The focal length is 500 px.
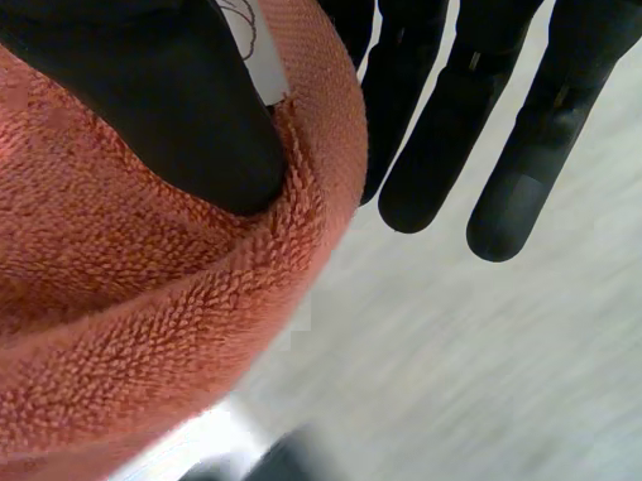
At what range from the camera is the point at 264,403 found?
61.3cm

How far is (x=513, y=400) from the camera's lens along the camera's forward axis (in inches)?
22.23

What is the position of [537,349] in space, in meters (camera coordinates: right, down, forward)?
(0.249, 0.125, 0.556)

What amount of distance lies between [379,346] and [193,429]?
0.731ft

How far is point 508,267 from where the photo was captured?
555 millimetres

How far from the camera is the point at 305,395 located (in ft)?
1.983

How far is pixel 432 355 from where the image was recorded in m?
0.576

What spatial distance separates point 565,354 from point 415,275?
19.3 centimetres

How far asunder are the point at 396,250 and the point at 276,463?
304 millimetres

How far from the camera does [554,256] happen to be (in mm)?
545

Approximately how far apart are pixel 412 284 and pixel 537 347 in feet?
0.525

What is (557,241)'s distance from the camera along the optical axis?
1.783 feet

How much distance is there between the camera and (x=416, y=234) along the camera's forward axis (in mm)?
568

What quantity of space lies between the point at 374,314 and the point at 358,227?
104mm

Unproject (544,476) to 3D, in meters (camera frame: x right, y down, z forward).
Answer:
(0.262, 0.278, 0.566)

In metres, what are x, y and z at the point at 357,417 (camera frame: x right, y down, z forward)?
(0.044, 0.213, 0.596)

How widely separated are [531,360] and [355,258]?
23.4cm

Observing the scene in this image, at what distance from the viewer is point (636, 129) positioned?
0.521 meters
